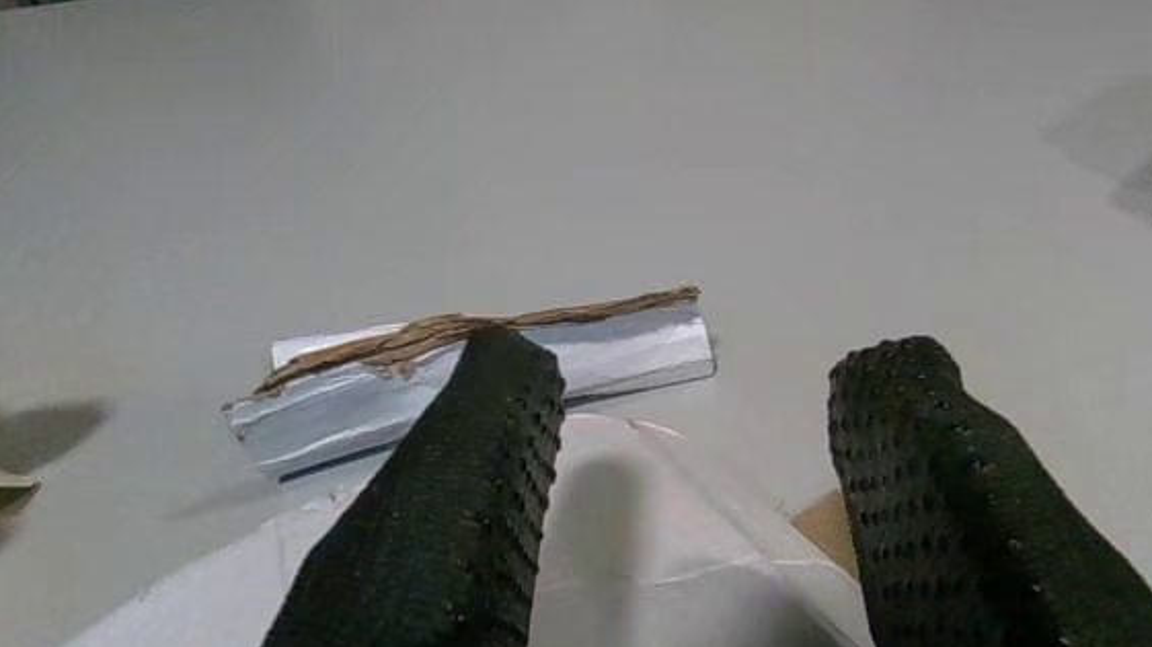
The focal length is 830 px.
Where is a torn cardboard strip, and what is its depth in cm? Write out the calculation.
Position in the image: (343, 395)
Edge pixels: (229, 422), (698, 310)
Apparent size = sqrt((698 - 229)^2 + (422 - 310)^2) = 482 px
True size: about 9.9 cm
Depth = focal length * true size / apparent size = 830 * 9.9 / 482 = 17.0 cm
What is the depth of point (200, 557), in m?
0.15
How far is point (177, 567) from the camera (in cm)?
15.1
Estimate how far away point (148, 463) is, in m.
0.18
